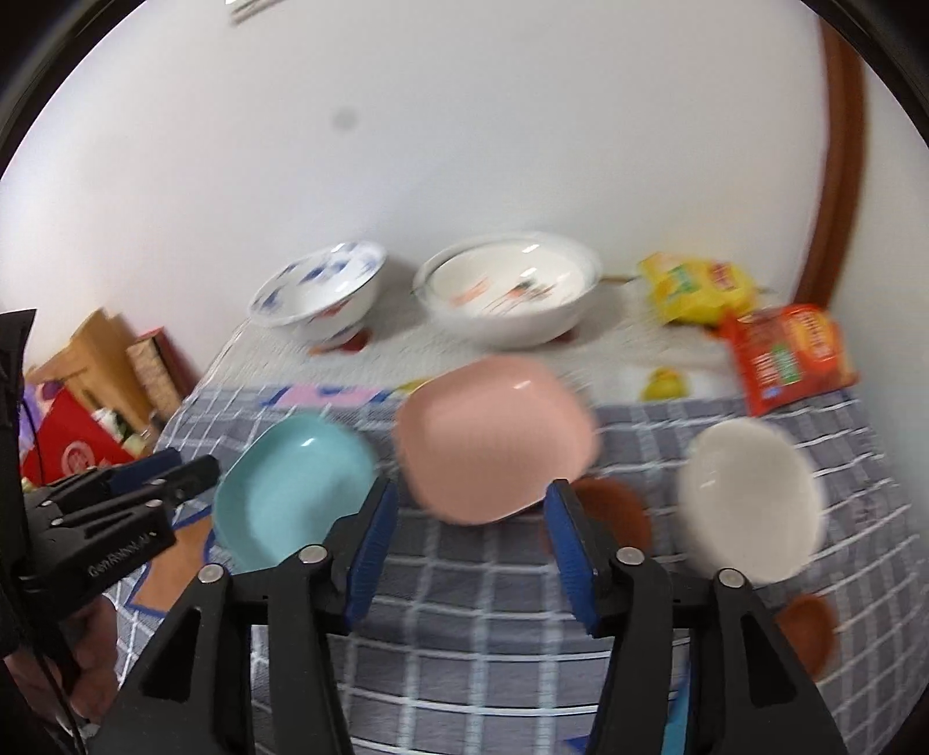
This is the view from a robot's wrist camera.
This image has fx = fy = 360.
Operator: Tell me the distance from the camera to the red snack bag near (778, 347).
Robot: 25.9 cm
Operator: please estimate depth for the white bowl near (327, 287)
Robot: 46.8 cm
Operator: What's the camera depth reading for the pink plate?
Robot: 29.4 cm
